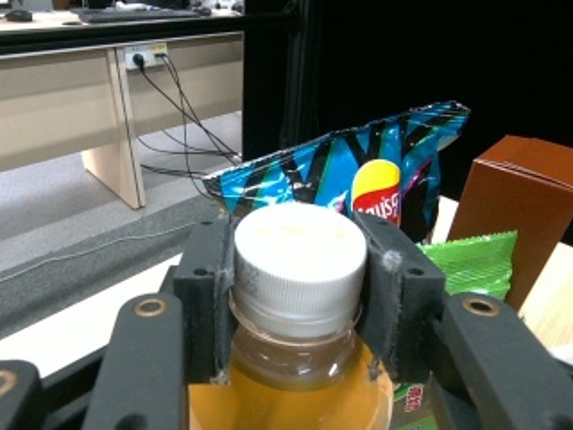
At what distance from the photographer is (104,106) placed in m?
1.338

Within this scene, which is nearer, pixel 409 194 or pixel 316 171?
pixel 316 171

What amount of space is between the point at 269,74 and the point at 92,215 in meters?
0.956

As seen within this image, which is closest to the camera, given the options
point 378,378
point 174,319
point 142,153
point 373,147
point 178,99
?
point 174,319

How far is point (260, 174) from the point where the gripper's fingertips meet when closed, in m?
0.094

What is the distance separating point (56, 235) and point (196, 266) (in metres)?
1.666

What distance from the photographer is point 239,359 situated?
0.270 ft

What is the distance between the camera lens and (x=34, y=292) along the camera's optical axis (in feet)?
4.019

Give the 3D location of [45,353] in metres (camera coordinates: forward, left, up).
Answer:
(0.304, 0.198, -0.114)

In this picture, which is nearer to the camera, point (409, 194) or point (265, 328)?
point (265, 328)

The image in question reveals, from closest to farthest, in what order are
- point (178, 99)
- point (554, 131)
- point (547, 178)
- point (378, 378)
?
1. point (378, 378)
2. point (547, 178)
3. point (554, 131)
4. point (178, 99)

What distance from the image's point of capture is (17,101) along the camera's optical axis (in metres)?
1.124

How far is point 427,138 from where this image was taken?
0.250 meters

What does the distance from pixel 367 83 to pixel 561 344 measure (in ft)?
3.431

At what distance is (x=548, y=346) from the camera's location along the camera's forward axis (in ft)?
1.180

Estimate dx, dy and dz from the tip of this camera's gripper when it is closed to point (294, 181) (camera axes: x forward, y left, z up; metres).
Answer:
(0.091, -0.002, 0.025)

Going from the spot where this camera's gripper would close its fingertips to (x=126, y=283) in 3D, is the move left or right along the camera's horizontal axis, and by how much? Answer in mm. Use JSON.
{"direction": "left", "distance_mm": 164}

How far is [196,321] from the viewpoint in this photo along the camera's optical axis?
7.2 cm

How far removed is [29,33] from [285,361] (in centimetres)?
92.4

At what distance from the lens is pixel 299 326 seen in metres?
0.076

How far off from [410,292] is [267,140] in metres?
1.435

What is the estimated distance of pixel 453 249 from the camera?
0.658 feet

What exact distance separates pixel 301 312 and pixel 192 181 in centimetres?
189.4

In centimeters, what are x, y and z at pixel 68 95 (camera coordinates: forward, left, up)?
(123.2, 71.9, 39.4)

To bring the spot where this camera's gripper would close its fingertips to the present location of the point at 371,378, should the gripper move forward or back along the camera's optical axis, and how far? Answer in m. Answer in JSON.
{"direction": "back", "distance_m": 0.031}

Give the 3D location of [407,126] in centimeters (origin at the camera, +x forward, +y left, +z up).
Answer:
(25.0, -7.5, 5.6)

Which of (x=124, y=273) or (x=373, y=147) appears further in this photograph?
(x=124, y=273)
